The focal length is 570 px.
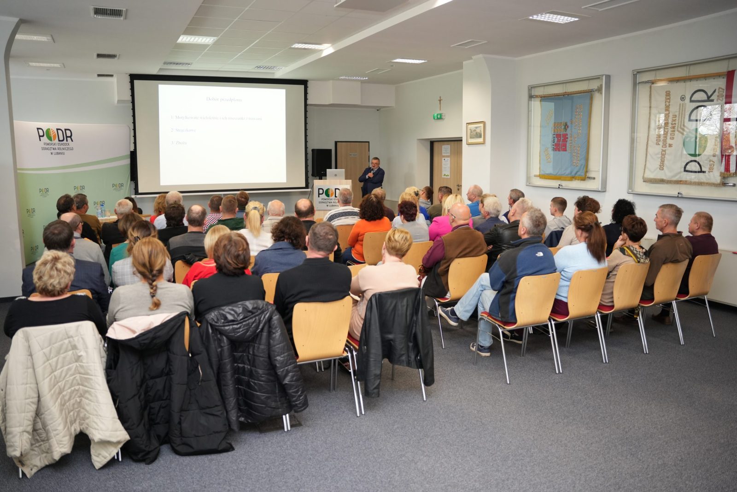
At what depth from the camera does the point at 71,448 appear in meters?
2.93

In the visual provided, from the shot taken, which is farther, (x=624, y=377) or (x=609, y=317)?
(x=609, y=317)

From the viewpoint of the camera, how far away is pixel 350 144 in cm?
1422

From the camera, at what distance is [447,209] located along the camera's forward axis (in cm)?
629

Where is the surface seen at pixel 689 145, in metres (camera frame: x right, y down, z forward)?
(3.74, -1.16, 6.58)

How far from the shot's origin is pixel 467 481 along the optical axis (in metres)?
2.92

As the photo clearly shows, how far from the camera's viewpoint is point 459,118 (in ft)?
37.1

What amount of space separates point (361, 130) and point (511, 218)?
30.3 feet

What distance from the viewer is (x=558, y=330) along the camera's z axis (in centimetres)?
543

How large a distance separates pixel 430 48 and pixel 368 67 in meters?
2.22

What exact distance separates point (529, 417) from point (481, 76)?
6694mm

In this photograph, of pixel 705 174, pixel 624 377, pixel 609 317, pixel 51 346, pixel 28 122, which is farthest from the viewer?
pixel 28 122

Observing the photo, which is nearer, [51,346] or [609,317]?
[51,346]

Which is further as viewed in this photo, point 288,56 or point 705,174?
point 288,56

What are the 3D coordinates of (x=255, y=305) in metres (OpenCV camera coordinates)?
(-0.62, 0.33, 3.11)

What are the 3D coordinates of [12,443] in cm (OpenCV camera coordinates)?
(-174, 97, 277)

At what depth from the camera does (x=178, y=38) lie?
771cm

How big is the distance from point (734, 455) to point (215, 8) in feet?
21.7

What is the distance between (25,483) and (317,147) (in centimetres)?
1181

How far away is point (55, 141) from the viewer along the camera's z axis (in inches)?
347

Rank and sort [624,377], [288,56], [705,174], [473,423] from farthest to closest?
[288,56] > [705,174] > [624,377] > [473,423]

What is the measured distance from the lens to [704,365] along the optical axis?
4.49 meters

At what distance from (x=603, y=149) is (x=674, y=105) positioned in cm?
110
